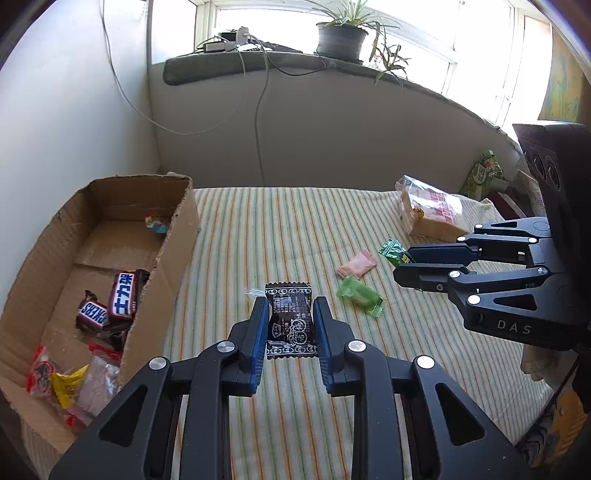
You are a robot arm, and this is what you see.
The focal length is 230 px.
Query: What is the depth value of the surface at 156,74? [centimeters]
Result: approximately 37.6 centimeters
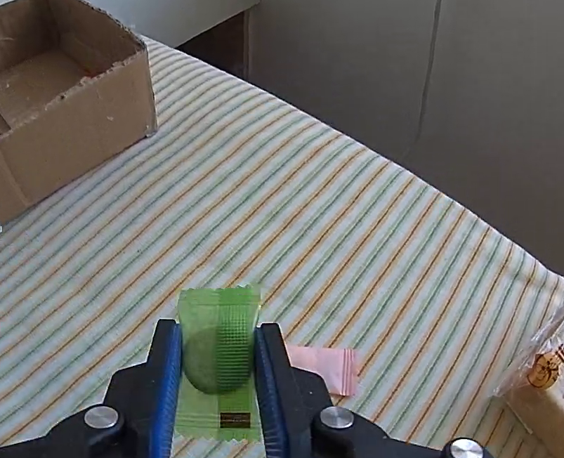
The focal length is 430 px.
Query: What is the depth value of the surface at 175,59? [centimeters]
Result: approximately 31.7 centimeters
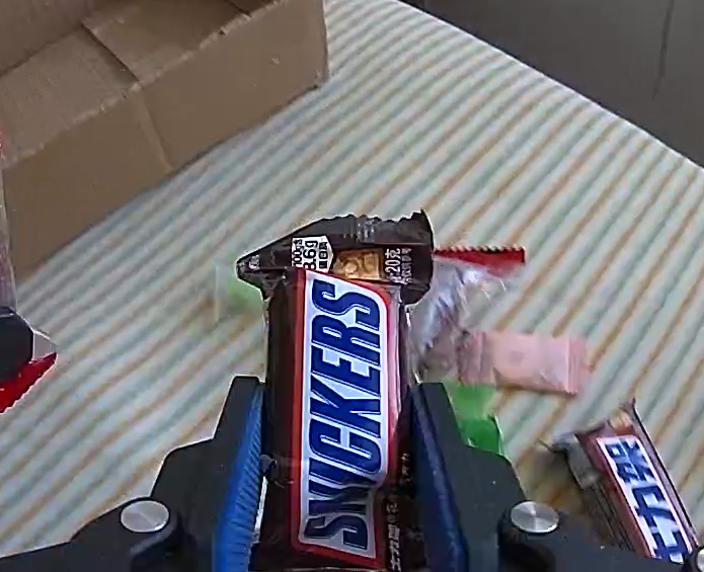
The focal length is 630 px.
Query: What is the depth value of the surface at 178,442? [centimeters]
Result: approximately 21.8 centimeters
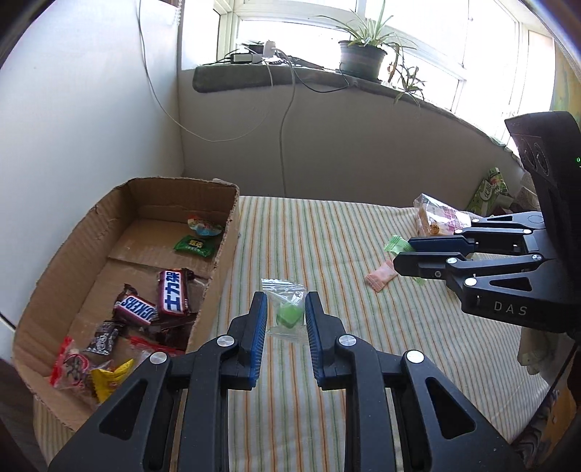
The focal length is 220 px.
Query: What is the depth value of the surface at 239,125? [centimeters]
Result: approximately 54.0 centimeters
